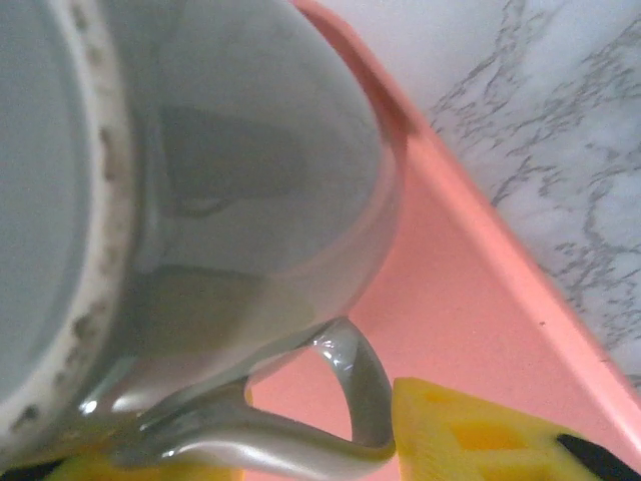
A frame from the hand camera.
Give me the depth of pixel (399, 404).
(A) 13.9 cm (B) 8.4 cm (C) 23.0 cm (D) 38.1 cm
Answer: (B)
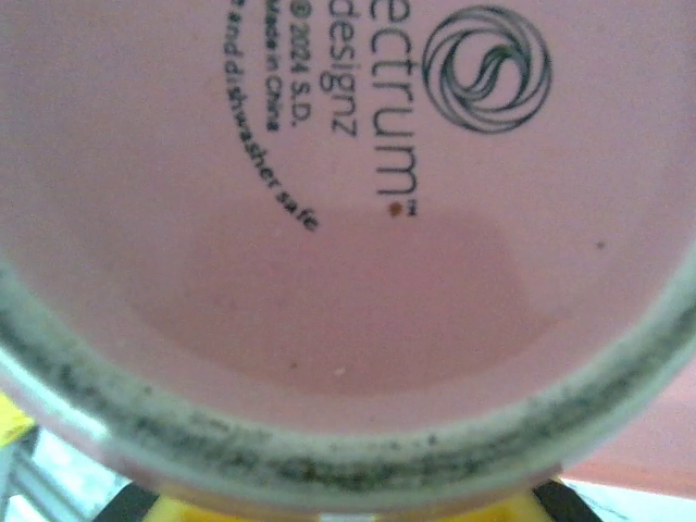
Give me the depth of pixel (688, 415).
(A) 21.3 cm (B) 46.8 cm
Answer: (A)
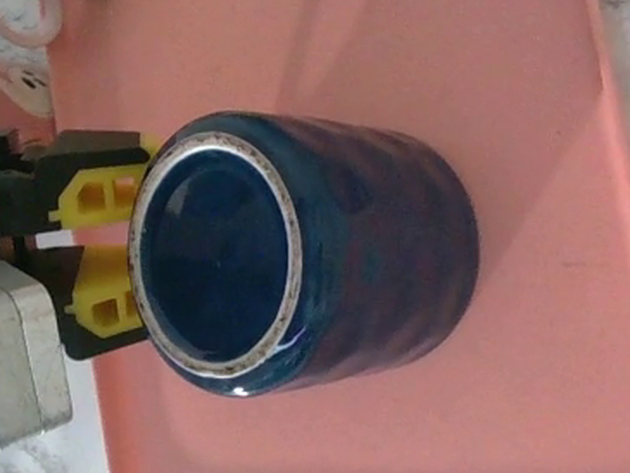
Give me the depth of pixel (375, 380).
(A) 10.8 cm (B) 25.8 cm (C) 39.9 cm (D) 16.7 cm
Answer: (B)
